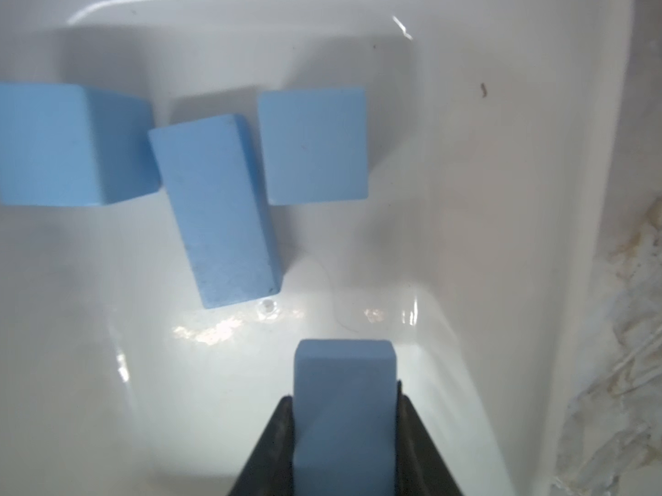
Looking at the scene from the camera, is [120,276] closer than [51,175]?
No

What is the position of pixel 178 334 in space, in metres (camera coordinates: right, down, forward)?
(-0.064, 0.034, 0.134)

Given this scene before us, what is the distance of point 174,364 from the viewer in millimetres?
138

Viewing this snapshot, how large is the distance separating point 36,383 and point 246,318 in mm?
69

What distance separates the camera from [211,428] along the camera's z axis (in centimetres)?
14.9

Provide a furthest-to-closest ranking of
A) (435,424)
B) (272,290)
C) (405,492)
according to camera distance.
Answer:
1. (435,424)
2. (272,290)
3. (405,492)

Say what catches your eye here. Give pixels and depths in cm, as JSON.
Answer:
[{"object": "blue block", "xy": [344, 378], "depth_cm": 8.3}]

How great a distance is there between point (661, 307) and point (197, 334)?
0.218 m

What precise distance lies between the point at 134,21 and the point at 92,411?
13.8 centimetres

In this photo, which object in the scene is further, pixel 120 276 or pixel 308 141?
pixel 120 276

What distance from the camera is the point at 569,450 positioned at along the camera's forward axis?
0.167 metres

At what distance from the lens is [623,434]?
6.52 inches

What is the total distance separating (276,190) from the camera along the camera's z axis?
3.55 inches

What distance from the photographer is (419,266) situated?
0.422ft

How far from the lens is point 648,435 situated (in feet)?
0.547

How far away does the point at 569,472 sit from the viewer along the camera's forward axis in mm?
173

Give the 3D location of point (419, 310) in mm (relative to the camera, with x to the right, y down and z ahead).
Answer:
(38, 25, 131)

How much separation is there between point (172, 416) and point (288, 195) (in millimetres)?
118
